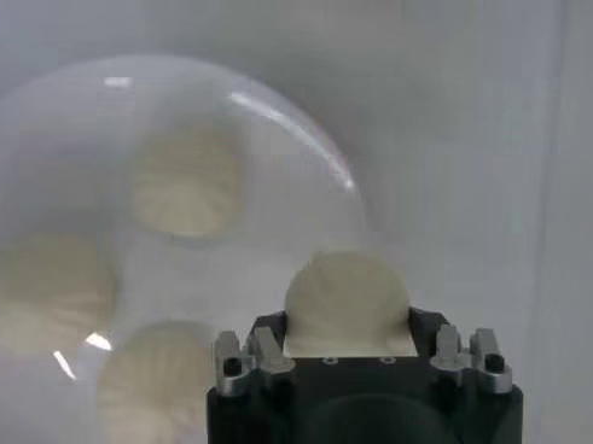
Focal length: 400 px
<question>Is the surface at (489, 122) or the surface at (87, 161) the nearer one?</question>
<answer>the surface at (87, 161)</answer>
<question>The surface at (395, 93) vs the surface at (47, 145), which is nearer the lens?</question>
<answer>the surface at (47, 145)</answer>
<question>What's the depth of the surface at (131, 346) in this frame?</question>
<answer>301 mm</answer>
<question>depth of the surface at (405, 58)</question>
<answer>361 mm</answer>
